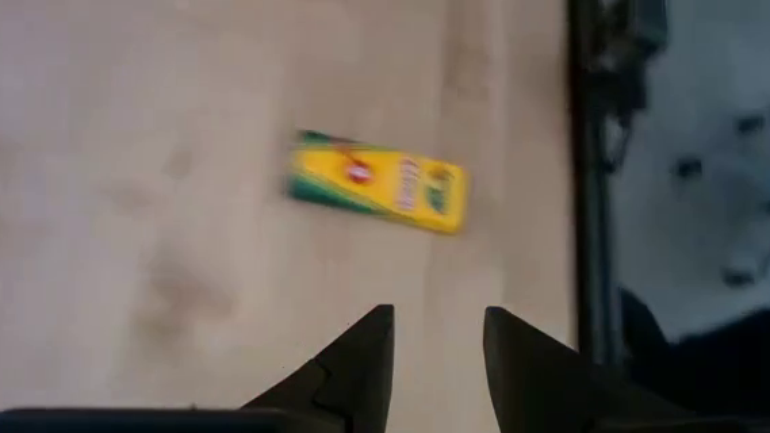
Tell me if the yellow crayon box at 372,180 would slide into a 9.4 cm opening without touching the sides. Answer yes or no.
Yes
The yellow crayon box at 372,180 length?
9.9 cm
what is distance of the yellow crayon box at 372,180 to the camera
24.6 cm
